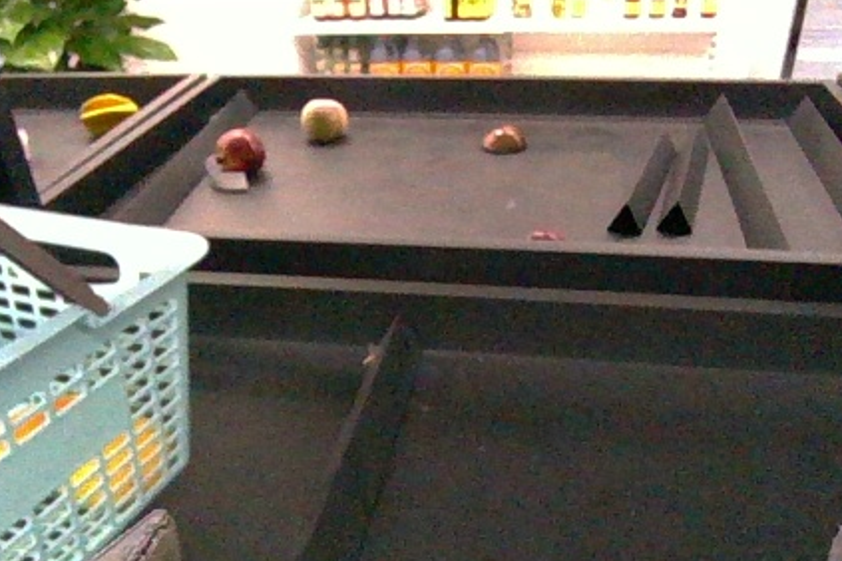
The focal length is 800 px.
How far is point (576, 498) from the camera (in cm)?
67.9
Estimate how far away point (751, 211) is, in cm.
109.6
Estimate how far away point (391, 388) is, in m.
0.76
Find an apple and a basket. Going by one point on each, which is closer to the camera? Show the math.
Apple: at (241, 154), depth ≈ 129.6 cm
Basket: at (46, 422), depth ≈ 45.6 cm
Comparison: 45.6 < 129.6
Closer: basket
